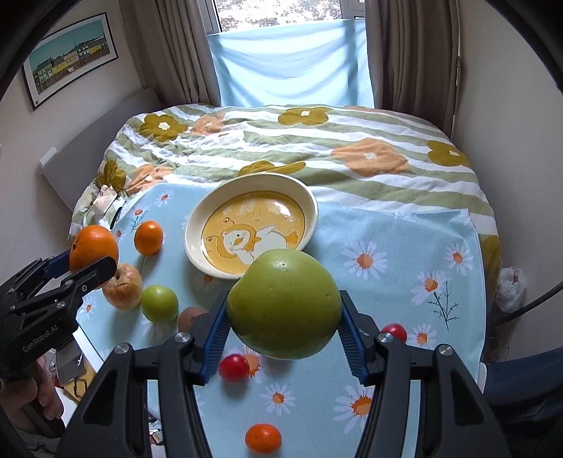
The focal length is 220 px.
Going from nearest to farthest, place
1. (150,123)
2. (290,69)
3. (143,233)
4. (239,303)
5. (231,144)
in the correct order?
(239,303) < (143,233) < (231,144) < (150,123) < (290,69)

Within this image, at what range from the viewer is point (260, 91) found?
51.60 inches

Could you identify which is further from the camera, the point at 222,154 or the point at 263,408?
the point at 222,154

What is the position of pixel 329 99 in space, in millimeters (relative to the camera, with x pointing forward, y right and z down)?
(1248, 332, -980)

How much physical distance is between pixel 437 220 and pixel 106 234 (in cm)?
44.4

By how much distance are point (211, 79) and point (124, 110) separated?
0.688m

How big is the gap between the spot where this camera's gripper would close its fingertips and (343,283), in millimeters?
150

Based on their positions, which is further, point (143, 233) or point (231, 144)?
point (231, 144)

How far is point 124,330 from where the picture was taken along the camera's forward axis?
251 mm

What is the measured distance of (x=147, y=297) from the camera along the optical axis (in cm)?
22.7

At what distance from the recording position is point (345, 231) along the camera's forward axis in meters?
0.305

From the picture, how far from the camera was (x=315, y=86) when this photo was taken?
1198mm

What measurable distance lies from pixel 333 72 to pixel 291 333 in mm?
1568

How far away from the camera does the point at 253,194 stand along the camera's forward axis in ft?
1.220

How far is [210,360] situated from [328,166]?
68.7 cm

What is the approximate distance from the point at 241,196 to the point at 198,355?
333mm

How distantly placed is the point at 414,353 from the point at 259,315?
0.066 m

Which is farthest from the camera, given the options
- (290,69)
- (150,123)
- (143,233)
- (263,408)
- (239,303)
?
(290,69)

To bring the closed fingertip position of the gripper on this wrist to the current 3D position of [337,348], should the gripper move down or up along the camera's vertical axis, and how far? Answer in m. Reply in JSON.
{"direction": "down", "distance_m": 0.082}

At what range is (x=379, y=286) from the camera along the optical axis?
0.806 feet

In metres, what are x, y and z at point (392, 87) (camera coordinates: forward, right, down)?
(0.960, 0.685, -0.948)

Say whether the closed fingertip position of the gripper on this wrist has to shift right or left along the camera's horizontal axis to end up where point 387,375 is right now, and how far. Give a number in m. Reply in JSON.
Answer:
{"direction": "right", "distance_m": 0.032}

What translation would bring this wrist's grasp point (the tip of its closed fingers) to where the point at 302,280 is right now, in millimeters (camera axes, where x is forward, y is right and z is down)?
(-41, 7, -20)

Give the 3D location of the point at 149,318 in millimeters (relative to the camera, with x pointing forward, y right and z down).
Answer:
(228, -172, 100)

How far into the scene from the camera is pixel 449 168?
0.589 meters

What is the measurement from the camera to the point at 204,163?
861 mm

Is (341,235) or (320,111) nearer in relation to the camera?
(341,235)
